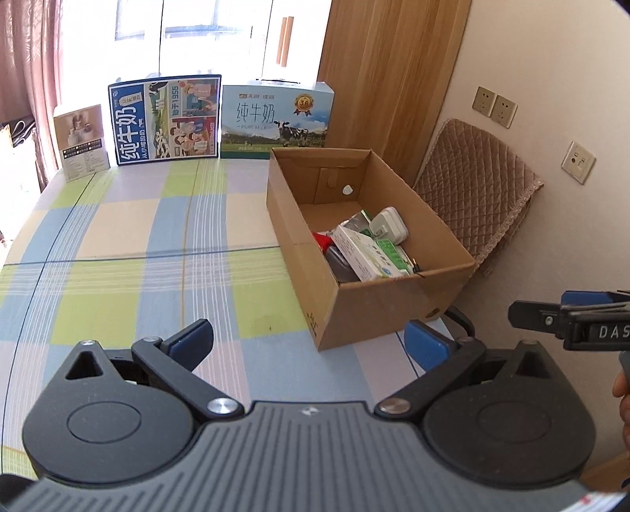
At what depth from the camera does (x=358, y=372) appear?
358mm

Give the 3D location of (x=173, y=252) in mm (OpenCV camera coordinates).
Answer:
(-232, 3, 464)

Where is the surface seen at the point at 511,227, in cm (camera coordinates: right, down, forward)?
(57.1, -6.7, 68.9)

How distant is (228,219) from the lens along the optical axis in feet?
1.80

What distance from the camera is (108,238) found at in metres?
0.46

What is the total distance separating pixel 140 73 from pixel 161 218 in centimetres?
143.7

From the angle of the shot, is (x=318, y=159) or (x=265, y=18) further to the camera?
(x=265, y=18)

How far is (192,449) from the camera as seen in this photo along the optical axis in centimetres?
4.4

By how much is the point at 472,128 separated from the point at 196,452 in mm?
1005

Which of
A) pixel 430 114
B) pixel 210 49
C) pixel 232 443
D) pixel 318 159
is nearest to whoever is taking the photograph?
pixel 232 443

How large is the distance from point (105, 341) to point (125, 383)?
358mm

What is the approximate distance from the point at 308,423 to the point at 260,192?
2.003ft

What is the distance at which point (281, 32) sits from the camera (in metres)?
0.94

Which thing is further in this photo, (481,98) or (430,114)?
(430,114)

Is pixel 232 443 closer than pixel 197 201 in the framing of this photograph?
Yes

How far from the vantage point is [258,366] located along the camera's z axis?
0.34m

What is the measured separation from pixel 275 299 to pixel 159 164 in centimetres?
50.4

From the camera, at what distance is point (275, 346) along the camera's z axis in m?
0.37

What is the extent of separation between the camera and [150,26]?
3.655 feet

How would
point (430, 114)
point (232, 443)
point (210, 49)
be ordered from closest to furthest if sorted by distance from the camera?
1. point (232, 443)
2. point (430, 114)
3. point (210, 49)

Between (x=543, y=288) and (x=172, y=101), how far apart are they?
1.10 metres

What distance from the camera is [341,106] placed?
83.3 cm

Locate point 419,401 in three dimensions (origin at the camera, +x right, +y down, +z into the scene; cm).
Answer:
(2.7, 3.6, 6.1)
